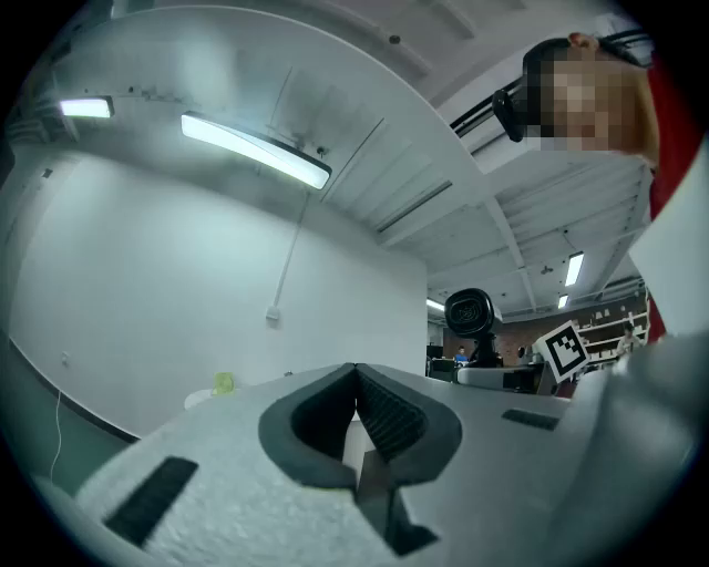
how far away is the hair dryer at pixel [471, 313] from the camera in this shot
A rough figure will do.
0.20 m
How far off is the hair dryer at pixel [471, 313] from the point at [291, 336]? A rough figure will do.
1.31 m
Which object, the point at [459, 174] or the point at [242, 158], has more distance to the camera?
The point at [242, 158]
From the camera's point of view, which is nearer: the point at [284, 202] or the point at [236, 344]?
The point at [236, 344]
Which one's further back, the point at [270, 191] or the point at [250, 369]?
The point at [270, 191]
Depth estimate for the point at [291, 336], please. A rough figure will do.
1.27 m
